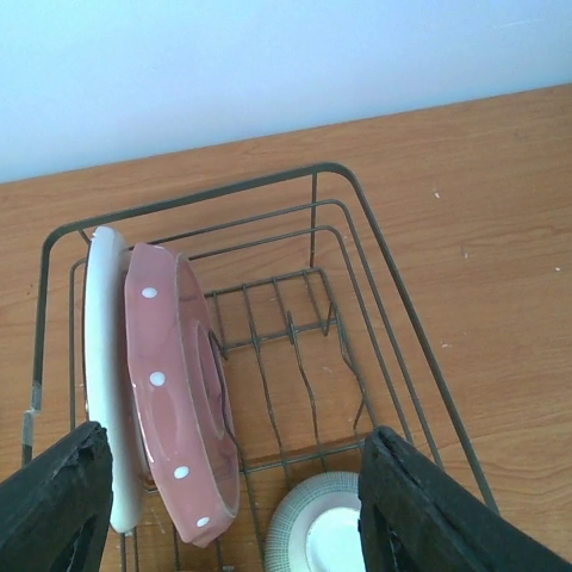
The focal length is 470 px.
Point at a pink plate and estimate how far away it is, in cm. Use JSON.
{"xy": [176, 378], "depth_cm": 22.3}
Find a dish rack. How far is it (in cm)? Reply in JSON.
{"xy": [328, 354], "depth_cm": 41.2}
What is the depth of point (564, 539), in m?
0.318
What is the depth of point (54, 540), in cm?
7.0
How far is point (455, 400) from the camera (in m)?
0.376
